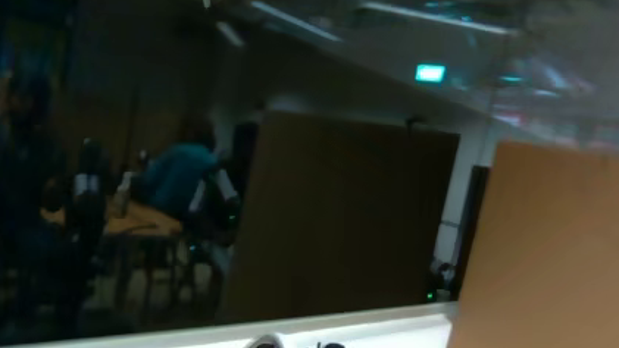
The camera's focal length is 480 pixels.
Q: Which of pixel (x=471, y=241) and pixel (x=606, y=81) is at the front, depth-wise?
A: pixel (x=471, y=241)
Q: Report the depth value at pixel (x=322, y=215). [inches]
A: 44
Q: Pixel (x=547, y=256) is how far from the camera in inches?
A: 36
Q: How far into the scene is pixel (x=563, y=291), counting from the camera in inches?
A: 35
